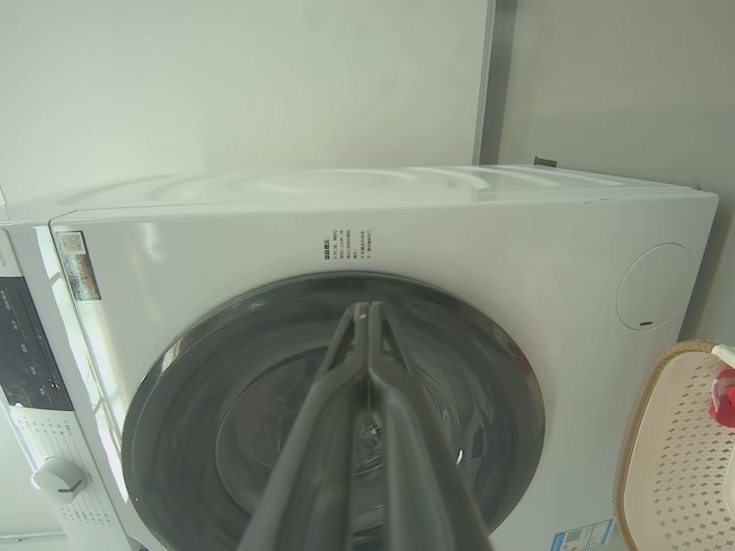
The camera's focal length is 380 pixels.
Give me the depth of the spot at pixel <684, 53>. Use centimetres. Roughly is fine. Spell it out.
forty-seven centimetres
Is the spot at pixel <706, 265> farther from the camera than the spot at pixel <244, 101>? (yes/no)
no
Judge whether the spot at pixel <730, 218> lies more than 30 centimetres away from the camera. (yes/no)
yes
